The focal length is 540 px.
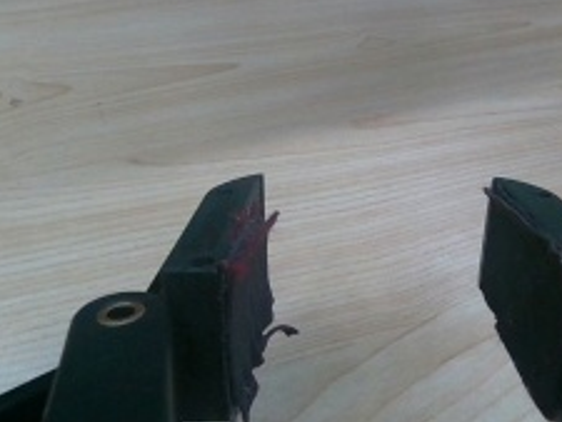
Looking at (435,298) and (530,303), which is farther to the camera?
(435,298)

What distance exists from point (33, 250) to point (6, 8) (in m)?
0.152

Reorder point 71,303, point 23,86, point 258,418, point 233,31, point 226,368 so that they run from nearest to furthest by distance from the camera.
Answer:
point 226,368 < point 258,418 < point 71,303 < point 23,86 < point 233,31

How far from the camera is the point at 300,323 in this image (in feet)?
0.541

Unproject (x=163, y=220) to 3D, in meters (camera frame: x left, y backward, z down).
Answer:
(0.039, -0.188, 0.003)

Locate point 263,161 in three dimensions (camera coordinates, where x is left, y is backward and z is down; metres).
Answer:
(0.006, -0.211, -0.019)

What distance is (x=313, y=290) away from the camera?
0.173 metres

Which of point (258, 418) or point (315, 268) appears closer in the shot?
point (258, 418)

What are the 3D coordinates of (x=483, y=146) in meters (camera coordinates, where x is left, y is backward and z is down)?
(-0.087, -0.225, -0.028)

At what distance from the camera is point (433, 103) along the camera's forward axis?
24.2 cm

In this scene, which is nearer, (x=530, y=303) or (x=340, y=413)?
(x=530, y=303)

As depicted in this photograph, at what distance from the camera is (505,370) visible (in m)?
0.157

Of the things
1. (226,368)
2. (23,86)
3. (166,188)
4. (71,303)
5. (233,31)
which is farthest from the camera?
(233,31)

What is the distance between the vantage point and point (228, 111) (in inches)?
9.01

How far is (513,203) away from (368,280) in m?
0.090

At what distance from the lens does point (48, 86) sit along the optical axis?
23.2cm

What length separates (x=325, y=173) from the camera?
0.208 meters

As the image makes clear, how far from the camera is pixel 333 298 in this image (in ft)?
0.562

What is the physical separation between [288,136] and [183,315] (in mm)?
152

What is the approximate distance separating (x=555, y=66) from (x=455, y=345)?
18.5cm

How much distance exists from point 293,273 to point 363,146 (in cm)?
7.0

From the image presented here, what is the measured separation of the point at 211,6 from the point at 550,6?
0.673 feet

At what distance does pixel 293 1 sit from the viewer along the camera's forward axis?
295mm
